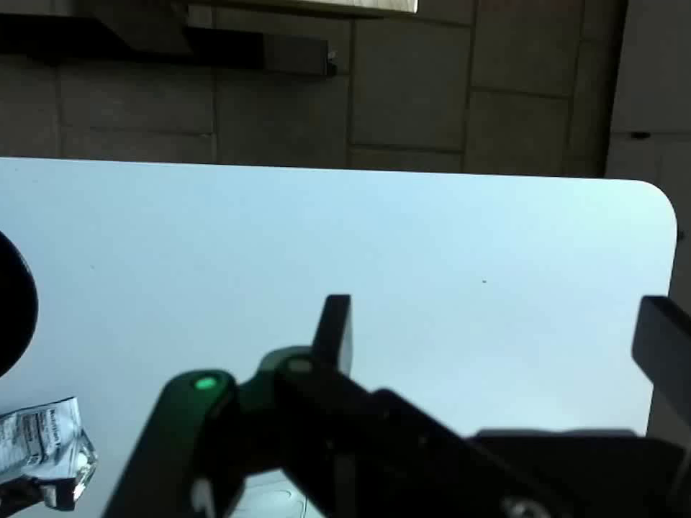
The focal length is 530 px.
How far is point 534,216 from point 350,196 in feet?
0.740

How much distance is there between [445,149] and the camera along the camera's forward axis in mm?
1501

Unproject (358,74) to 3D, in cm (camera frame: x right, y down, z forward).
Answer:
(3.7, -49.3, 141.5)

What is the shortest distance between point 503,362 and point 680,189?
87.3 cm

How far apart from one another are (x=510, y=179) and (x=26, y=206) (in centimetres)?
49.4

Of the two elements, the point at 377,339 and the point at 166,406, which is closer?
the point at 166,406

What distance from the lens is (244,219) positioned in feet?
1.832

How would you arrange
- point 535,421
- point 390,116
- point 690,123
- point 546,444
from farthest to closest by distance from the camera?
1. point 390,116
2. point 690,123
3. point 535,421
4. point 546,444

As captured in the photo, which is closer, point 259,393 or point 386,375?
point 259,393

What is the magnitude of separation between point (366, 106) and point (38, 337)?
1077 millimetres

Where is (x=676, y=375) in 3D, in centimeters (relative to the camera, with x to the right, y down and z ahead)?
(8.6, 3.0, 13.0)

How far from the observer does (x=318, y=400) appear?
103 millimetres

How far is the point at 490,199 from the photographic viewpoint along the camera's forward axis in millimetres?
602

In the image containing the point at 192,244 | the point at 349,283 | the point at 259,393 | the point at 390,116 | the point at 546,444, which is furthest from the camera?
the point at 390,116

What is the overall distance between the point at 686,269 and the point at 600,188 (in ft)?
2.418

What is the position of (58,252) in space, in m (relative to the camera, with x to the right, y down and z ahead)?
(-0.272, -0.006, 0.533)

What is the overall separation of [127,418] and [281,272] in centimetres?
22.3

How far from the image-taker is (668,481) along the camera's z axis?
0.264 feet

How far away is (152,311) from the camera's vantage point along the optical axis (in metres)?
0.562

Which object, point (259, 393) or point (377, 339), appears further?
point (377, 339)

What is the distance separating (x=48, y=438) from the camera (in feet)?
1.722

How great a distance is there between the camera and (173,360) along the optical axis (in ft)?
1.895

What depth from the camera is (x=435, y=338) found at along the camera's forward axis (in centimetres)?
63.2
